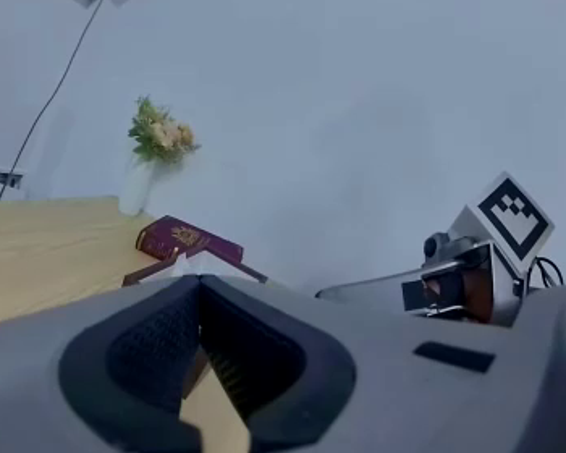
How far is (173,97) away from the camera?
60.5 centimetres

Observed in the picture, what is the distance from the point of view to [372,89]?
56.3cm

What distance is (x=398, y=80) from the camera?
55.5cm

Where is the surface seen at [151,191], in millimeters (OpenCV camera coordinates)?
(-384, -90, 647)

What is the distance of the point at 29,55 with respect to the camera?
37.8 cm

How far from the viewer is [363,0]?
20.92 inches

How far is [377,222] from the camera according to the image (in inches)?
23.49

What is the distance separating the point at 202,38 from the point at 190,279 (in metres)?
0.782

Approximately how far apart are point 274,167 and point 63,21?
0.937 metres

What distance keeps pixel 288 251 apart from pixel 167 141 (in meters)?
0.411

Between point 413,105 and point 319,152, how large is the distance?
264mm

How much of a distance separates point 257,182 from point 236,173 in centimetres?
6.0

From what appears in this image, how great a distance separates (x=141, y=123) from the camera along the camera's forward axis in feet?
1.585

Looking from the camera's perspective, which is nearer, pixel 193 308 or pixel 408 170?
pixel 193 308

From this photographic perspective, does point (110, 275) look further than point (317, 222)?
No

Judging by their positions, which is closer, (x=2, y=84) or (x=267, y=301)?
(x=267, y=301)

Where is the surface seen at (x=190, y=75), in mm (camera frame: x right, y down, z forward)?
(-257, -448, 594)

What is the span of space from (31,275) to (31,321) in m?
0.333

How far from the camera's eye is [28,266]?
0.805 ft

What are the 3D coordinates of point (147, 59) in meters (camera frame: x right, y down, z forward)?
(-0.426, -0.554, 0.595)

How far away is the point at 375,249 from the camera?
0.603 m
